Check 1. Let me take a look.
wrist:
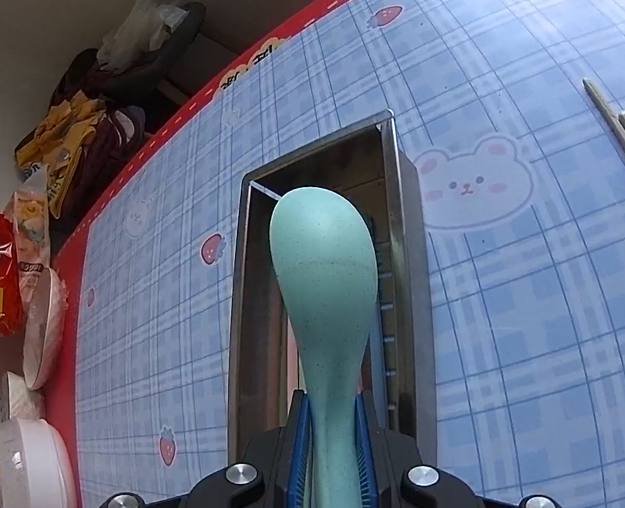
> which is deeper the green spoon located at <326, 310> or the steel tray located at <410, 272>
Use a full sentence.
Seen from the camera, of the green spoon located at <326, 310> and the steel tray located at <410, 272> the further one is the steel tray.
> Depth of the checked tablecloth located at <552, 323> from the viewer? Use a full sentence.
The checked tablecloth located at <552, 323> has a depth from the camera of 13.2 cm.
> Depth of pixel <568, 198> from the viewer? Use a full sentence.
The distance between the lens and pixel <568, 198> is 14.2 cm.
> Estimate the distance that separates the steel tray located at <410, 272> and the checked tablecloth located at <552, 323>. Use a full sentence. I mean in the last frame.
The Euclidean distance from the steel tray located at <410, 272> to the checked tablecloth located at <552, 323> measures 6.3 cm.
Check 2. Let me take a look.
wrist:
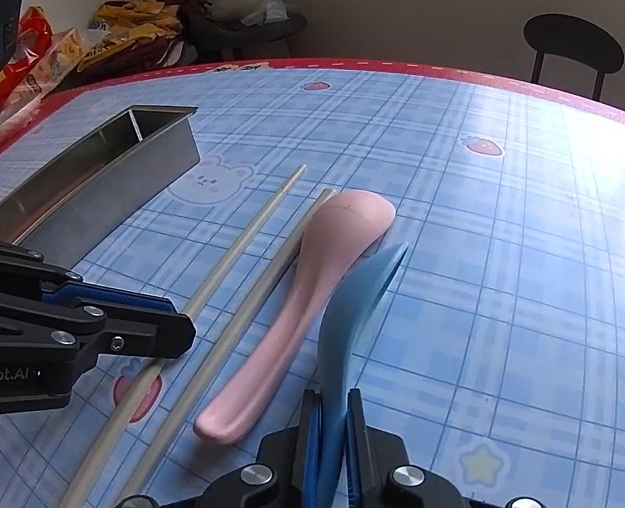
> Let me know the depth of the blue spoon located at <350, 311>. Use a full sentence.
The camera sees the blue spoon located at <350, 311> at a depth of 11.5 cm.
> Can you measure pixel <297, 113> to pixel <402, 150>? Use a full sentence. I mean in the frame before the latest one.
The segment joining pixel <297, 113> and pixel <402, 150> has a length of 10.5 cm.
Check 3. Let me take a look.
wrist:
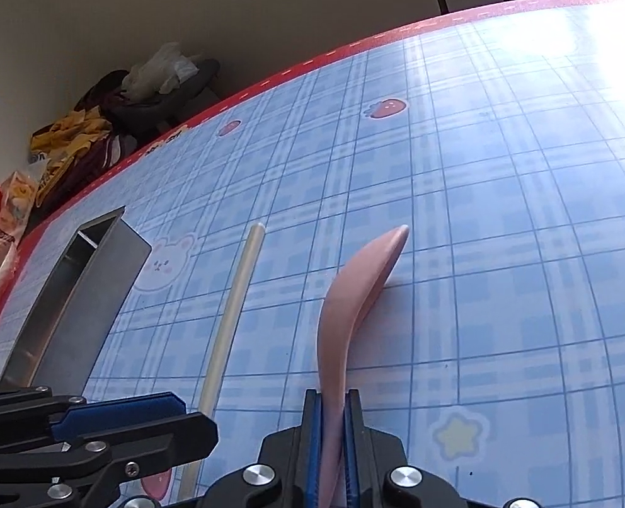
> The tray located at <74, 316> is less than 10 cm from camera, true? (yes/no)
No
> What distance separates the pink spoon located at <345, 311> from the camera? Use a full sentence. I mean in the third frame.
From the lens, the pink spoon located at <345, 311> is about 11.8 cm away.
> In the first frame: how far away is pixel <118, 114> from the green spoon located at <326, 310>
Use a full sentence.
A straight line from the green spoon located at <326, 310> to pixel <118, 114> would be 81.9 cm long.
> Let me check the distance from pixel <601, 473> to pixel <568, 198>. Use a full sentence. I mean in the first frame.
The segment joining pixel <601, 473> and pixel <568, 198> has a length of 11.6 cm.
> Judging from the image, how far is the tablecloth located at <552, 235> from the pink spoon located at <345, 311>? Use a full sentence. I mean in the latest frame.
The Euclidean distance from the tablecloth located at <552, 235> to the pink spoon located at <345, 311> measures 8.7 cm.
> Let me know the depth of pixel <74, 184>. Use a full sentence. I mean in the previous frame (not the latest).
Pixel <74, 184> lies at roughly 26.6 cm from the camera.
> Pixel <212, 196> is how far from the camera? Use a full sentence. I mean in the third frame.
The depth of pixel <212, 196> is 28.6 cm.
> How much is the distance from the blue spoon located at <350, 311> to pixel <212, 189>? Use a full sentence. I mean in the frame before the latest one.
The blue spoon located at <350, 311> and pixel <212, 189> are 15.8 cm apart.
